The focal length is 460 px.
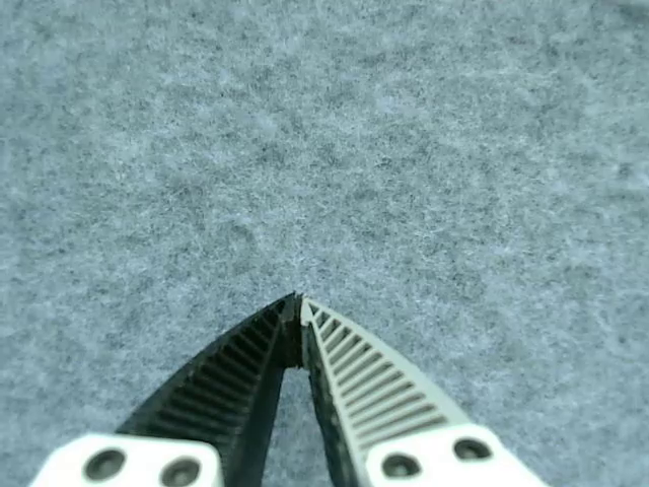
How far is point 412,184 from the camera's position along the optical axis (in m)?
0.14

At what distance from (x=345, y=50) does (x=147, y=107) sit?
63 millimetres

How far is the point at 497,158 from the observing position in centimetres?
13.9

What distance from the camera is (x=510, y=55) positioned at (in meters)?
0.14

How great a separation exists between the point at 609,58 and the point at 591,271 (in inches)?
2.63

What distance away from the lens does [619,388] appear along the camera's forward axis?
0.13 metres

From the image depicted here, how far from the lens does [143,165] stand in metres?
0.14

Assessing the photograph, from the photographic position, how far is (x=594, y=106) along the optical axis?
141 millimetres

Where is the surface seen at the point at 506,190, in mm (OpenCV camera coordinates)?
(55, -16, 138)

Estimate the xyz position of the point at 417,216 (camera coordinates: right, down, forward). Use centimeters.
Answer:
(2.8, -0.8, 13.7)

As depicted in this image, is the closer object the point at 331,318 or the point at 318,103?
the point at 331,318

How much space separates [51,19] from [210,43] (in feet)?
0.17

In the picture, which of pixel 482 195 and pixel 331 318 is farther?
pixel 482 195

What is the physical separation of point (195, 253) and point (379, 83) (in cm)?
7.6

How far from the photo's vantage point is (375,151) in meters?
0.14

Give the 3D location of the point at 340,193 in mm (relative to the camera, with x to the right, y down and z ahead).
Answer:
(5, -15, 137)

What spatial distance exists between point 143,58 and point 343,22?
0.06 metres

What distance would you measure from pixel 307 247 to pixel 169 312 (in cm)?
4.5

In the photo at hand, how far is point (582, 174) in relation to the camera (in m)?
0.14

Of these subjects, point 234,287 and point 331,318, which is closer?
point 331,318

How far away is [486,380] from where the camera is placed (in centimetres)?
13.3
